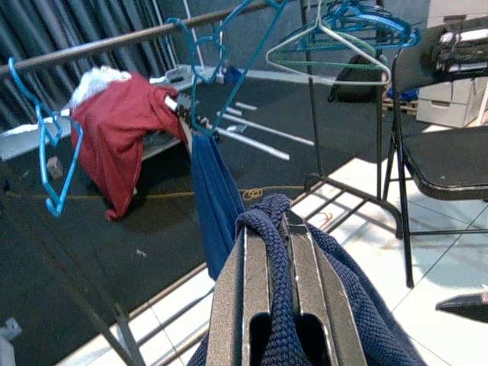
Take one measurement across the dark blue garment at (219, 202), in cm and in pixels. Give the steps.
Real size ≈ 10.8 cm
Edge pixels: (197, 207), (241, 199)
Size in the image = √((241 - 197)² + (207 - 199)²) = 45 px
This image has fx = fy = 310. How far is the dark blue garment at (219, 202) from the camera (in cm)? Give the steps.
Depth = focal length × real size / size in the image = 310 × 10.8 / 45 = 74.4 cm
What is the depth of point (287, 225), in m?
0.085
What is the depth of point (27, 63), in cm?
50.5
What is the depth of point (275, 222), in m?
0.086
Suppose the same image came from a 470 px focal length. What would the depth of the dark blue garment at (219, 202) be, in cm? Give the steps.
Depth = focal length × real size / size in the image = 470 × 10.8 / 45 = 112.8 cm
